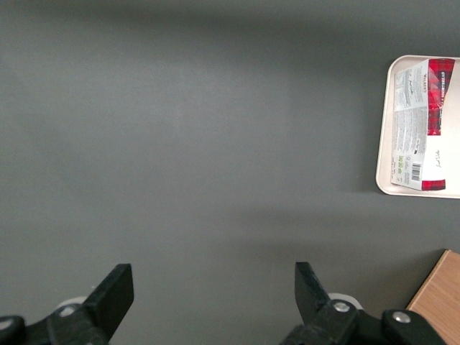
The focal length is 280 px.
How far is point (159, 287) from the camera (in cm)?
59.1
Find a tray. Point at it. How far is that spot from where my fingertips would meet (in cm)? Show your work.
Where the fingertips would meet: pixel (211, 265), depth ≈ 16.3 cm
Tray: pixel (386, 144), depth ≈ 54.6 cm
Ahead = object depth - fingertip depth = 54.6 - 16.3 = 38.3 cm
Right of the fingertips ≈ 31.6 cm
Down from the fingertips ≈ -11.6 cm
Distance = √(ahead² + right² + down²) = √(38.3² + 31.6² + (-11.6)²) = 51.0 cm
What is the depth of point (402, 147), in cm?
51.3
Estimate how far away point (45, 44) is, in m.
0.539
